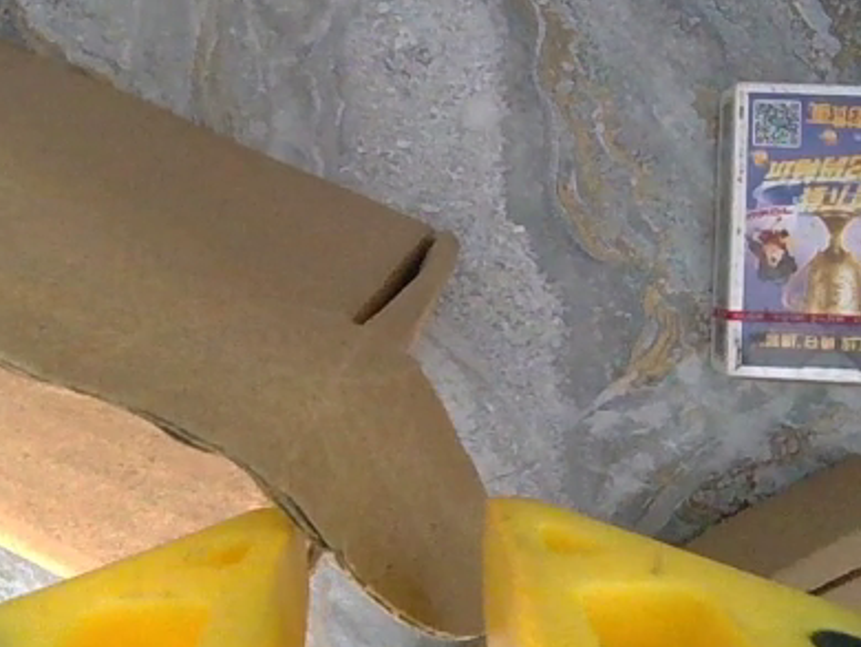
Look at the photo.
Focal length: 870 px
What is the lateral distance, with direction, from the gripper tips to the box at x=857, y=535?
With respect to the gripper tips, the lateral displacement of the box at x=857, y=535 is 12.0 centimetres to the right.
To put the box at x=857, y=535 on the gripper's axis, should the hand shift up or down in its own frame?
To aim directly at the box at x=857, y=535, the end effector must shift, in its own frame, down.
